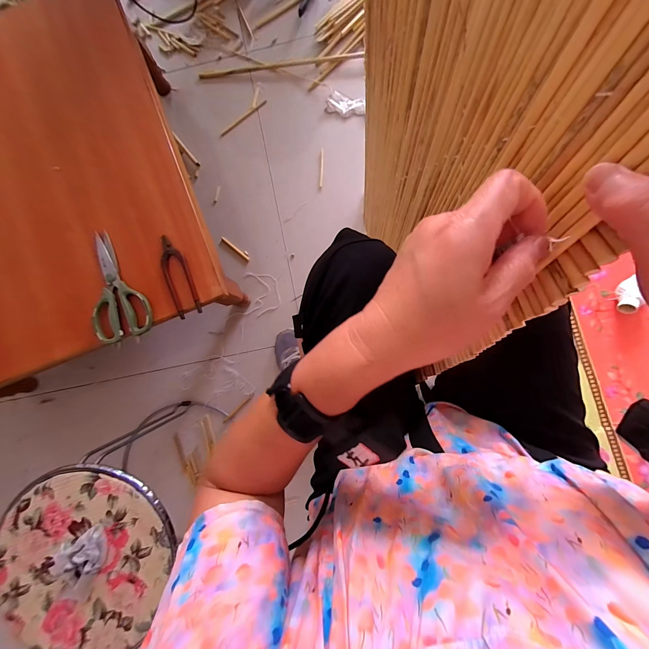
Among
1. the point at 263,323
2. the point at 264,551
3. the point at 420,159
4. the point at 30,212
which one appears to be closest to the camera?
the point at 264,551

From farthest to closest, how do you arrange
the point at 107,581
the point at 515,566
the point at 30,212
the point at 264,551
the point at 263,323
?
the point at 263,323
the point at 30,212
the point at 107,581
the point at 264,551
the point at 515,566

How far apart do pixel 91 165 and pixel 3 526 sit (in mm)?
600

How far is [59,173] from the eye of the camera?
51.8cm

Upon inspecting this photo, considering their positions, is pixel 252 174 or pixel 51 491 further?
pixel 252 174

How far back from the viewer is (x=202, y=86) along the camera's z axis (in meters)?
0.782

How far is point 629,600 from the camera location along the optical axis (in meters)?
0.147

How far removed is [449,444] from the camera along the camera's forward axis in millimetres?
329

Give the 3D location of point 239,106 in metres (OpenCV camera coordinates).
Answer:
(-0.227, -0.584, 0.771)

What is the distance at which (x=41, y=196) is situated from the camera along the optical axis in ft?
1.656

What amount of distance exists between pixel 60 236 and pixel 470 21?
0.642m

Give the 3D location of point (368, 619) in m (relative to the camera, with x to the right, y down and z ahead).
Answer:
(0.025, 0.165, 0.161)

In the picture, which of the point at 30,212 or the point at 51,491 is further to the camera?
the point at 30,212

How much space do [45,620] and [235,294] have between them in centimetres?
58.2

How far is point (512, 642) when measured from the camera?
5.27 inches

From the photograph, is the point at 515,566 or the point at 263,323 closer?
the point at 515,566

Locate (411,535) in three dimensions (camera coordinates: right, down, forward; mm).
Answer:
(63, 153, 209)

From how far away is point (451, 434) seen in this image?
337 millimetres

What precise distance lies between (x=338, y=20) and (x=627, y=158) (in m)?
0.923

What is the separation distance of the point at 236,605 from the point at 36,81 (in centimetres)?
87.2

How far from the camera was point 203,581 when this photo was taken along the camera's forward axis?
18.3 centimetres

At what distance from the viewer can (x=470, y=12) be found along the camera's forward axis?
0.205 meters

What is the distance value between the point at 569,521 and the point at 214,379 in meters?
0.712
